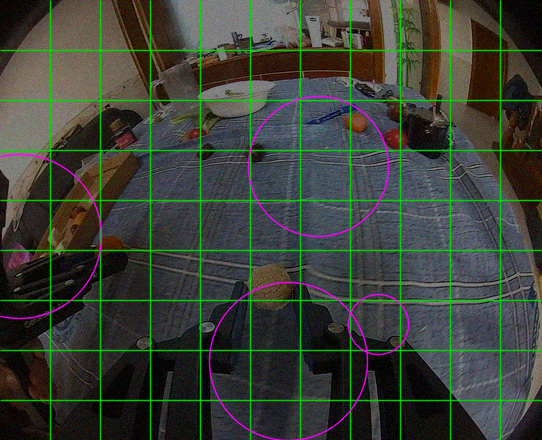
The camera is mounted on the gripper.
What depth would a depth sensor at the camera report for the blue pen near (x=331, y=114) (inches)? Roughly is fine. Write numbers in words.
Twelve inches.

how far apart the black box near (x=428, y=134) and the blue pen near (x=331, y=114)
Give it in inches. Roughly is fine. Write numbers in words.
Seven inches.

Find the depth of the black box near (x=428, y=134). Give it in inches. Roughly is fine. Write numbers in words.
Seven inches.

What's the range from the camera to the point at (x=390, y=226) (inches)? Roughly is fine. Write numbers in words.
Six inches.

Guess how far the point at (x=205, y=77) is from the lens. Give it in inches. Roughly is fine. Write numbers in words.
Thirty-three inches.

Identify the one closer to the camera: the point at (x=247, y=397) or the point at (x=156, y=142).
The point at (x=247, y=397).

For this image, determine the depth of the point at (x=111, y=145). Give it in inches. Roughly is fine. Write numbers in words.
Thirty-eight inches.

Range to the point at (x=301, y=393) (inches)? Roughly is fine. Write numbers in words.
Four inches.

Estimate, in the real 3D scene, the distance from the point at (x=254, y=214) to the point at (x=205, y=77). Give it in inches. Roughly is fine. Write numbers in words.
Forty-three inches.

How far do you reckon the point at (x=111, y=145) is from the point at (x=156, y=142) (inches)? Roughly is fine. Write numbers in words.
Forty inches.

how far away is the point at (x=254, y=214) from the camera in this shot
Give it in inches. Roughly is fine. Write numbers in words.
Eight inches.

